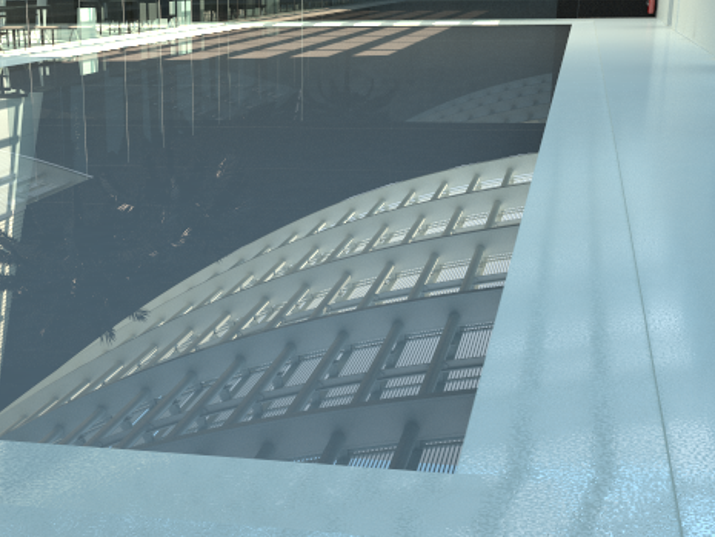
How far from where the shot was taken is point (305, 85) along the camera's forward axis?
57.0ft

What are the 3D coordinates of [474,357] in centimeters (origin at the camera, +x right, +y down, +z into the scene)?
(41, 32, 486)

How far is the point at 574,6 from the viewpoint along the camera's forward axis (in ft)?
132

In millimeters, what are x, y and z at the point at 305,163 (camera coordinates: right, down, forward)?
(-390, -751, 10034)

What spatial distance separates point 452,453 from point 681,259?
2871 mm

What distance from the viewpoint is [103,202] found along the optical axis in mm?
8283

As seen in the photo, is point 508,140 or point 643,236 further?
point 508,140

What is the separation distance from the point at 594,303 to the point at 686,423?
1.63 m

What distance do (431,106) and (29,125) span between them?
164 inches

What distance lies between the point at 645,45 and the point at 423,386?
2164 cm

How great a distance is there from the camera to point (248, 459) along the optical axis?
3753mm

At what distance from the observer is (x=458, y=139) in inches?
454

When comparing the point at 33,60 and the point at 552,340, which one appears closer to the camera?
the point at 552,340

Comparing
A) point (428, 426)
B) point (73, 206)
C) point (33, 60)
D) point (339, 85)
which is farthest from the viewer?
point (33, 60)

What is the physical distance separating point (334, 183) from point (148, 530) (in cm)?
605

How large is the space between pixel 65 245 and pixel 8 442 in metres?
3.15

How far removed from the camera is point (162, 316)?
5417mm

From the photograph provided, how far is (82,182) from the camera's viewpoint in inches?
359

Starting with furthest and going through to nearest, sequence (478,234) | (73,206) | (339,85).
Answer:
(339,85), (73,206), (478,234)

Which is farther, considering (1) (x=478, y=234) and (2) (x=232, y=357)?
(1) (x=478, y=234)

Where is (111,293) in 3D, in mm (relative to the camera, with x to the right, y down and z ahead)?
(-1068, 101, 5820)

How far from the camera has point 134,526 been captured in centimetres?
314

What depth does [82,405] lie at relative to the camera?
4.22 meters
